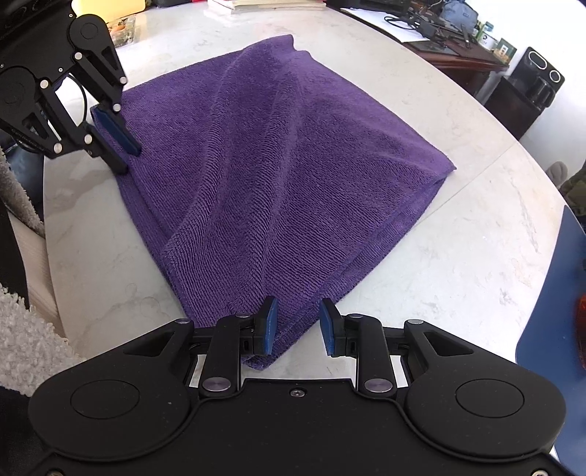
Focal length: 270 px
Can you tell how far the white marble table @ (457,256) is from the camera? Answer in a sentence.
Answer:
The camera is 21.7 cm from the white marble table @ (457,256).
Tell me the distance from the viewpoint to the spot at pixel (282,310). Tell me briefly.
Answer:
Estimated at 16.3 cm.
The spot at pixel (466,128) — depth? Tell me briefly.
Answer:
Roughly 33.8 cm.
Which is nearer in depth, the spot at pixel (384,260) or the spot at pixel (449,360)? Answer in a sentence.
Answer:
Pretty sure it's the spot at pixel (449,360).
